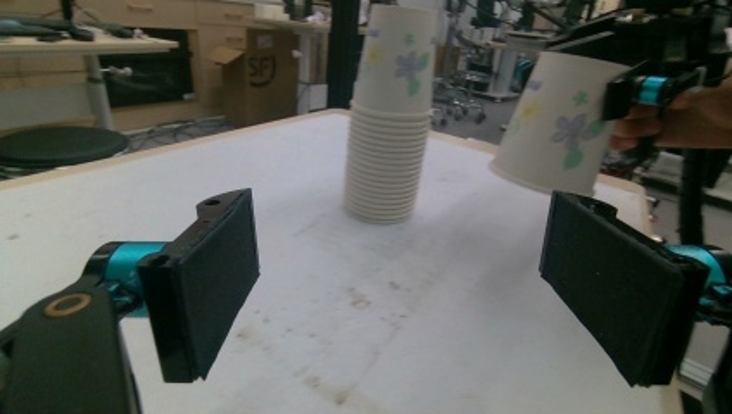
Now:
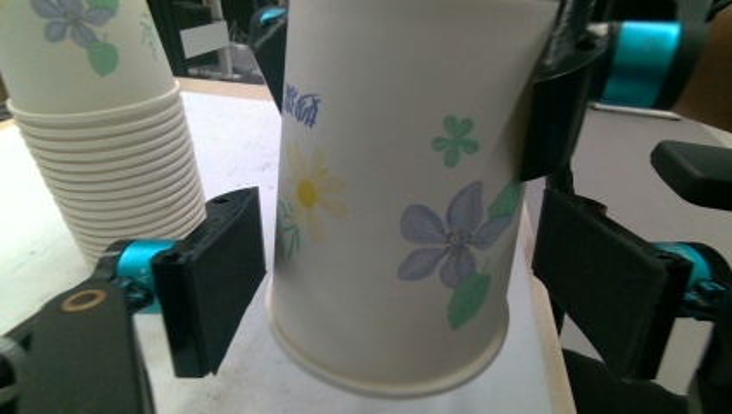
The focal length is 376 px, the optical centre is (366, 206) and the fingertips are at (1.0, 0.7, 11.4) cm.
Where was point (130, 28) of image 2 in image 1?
[428, 74]
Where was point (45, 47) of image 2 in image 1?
[392, 79]
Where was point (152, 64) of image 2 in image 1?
[428, 94]
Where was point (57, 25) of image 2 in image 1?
[403, 69]
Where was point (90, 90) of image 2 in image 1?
[401, 102]
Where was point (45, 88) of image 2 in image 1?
[381, 97]
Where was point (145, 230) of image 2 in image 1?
[387, 192]
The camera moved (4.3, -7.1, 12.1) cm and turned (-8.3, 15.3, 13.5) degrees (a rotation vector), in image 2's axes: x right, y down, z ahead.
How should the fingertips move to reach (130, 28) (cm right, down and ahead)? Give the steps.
In image 1: (428, 74)
Lens distortion: small
Without the rotation = (428, 74) rotated by (8.3, -15.3, -13.5) degrees = (287, 9)
Shift in x = 287 - 130 = 157 px
Pixels from centre = 287 - 366 = -79 px
Depth = (focal length * move right - pixels from centre * move ahead) / shift = (376 * 4.3 - (-79) * 12.1) / 157 = (1616.8 - (-955.9)) / 157 = 2572.7 / 157 = 16.4 cm
Right of the camera ≈ -10.4 cm
Down from the camera ≈ -7.9 cm
Offset = (right, down, depth) - fingertips = (-10.4, -7.9, 16.4) - (1.0, 0.7, 11.4) = (-11.4, -8.6, 5.0) cm
Between the fingers? no
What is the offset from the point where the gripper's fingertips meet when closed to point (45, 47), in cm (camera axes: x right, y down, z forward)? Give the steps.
In image 1: (392, 79)
Lens distortion: small
Without the rotation = (392, 79) rotated by (8.3, -15.3, -13.5) degrees = (249, 20)
Shift in x = 249 - 45 = 204 px
Pixels from centre = 249 - 366 = -117 px
Depth = (focal length * move right - pixels from centre * move ahead) / shift = (376 * 4.3 - (-117) * 12.1) / 204 = (1616.8 - (-1415.7)) / 204 = 3032.5 / 204 = 14.9 cm
Right of the camera = (x - centre x) * depth / focal length = (45 - 366) * 14.9 / 376 = -12.7 cm
Down from the camera = (y - centre y) * depth / focal length = (47 - 206) * 14.9 / 376 = -6.3 cm
Offset = (right, down, depth) - fingertips = (-12.7, -6.3, 14.9) - (1.0, 0.7, 11.4) = (-13.7, -7.0, 3.5) cm
Between the fingers? no
